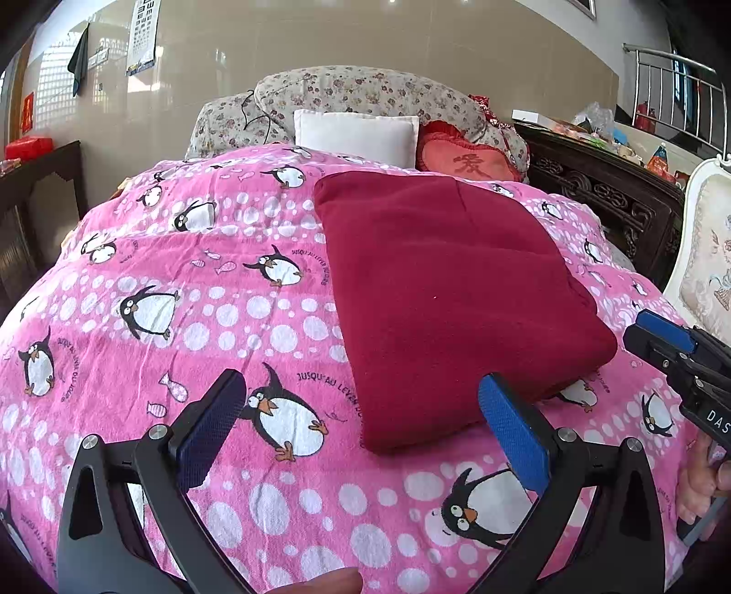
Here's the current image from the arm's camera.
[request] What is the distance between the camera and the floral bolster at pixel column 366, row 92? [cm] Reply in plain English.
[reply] The estimated depth of the floral bolster at pixel column 366, row 92 from the camera is 79cm.
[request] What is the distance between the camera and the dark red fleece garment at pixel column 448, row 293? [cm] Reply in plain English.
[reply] The estimated depth of the dark red fleece garment at pixel column 448, row 293 from the camera is 15cm.
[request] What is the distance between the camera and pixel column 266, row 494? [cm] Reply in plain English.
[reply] The estimated depth of pixel column 266, row 494 from the camera is 10cm.
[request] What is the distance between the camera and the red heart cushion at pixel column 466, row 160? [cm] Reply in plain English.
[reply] The estimated depth of the red heart cushion at pixel column 466, row 160 from the camera is 82cm.
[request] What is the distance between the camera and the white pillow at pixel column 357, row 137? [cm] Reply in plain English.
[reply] The estimated depth of the white pillow at pixel column 357, row 137 from the camera is 75cm.
